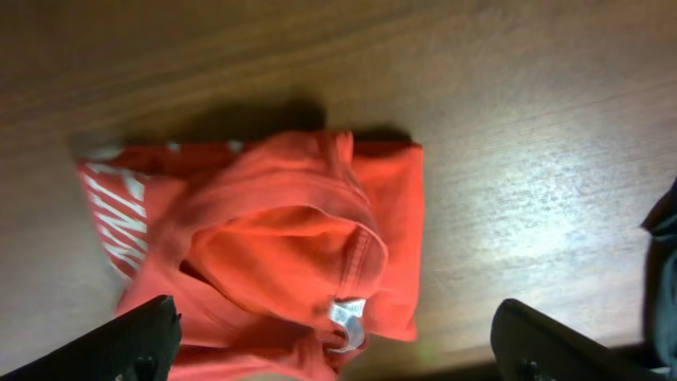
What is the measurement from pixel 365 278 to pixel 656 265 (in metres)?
0.244

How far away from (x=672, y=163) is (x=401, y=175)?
0.635 feet

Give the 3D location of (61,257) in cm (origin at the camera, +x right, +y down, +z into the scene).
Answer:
(-23.1, 5.8, 28.7)

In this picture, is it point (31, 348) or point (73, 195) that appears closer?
point (73, 195)

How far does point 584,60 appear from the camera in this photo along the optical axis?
0.213m

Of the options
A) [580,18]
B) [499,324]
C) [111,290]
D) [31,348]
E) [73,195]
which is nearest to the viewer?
[499,324]

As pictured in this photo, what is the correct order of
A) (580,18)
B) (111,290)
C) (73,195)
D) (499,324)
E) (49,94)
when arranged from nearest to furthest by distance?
(499,324) → (580,18) → (49,94) → (73,195) → (111,290)

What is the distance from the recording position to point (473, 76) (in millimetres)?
219

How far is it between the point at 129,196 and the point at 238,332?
0.125 meters

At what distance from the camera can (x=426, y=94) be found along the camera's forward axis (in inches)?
8.83

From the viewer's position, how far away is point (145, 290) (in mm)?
230

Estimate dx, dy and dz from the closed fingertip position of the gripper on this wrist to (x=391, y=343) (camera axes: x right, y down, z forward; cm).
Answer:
(5.2, 10.7, 22.2)

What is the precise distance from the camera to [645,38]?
0.207 metres

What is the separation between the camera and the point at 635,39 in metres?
0.207

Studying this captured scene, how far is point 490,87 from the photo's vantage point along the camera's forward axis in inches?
8.71

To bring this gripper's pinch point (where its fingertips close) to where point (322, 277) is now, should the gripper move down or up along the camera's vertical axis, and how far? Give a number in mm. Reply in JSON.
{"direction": "down", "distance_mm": 23}

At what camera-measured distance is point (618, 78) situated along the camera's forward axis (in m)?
0.217

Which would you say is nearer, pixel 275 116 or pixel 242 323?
pixel 275 116

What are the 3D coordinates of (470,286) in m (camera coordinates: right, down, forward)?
(0.113, 0.081, 0.287)

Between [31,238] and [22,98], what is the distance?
0.119 meters

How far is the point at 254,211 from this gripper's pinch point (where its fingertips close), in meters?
0.114

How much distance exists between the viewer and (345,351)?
0.844 ft

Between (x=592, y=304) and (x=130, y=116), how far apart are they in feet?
1.298

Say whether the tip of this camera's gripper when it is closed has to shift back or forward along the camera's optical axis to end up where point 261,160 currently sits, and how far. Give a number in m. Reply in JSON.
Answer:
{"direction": "forward", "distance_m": 0.103}

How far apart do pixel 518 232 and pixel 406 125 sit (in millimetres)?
125

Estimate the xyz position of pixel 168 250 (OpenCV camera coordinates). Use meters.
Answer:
(-0.101, 0.037, 0.208)
